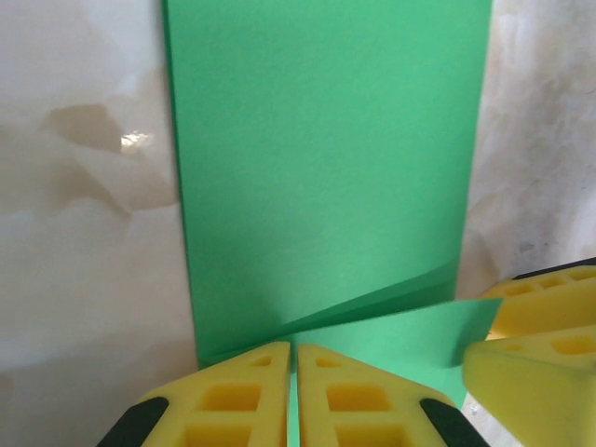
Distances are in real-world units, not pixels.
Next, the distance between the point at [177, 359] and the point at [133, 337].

I'd say 0.5 inches.

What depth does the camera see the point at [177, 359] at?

Maybe 3.2 inches.

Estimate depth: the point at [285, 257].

Roughly 3.6 inches.

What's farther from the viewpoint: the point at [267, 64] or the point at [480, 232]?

the point at [480, 232]

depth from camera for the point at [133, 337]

I'd say 2.9 inches.

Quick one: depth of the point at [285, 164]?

Approximately 3.4 inches.

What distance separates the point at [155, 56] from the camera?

Depth: 2.6 inches.

